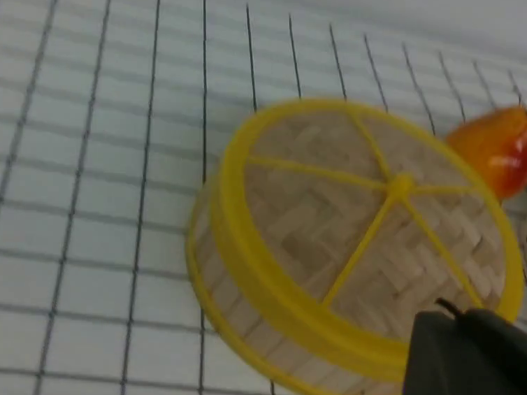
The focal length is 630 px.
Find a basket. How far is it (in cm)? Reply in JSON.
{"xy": [348, 227], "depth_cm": 39.3}
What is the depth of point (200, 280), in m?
0.430
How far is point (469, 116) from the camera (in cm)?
68.5
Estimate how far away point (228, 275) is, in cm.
39.4
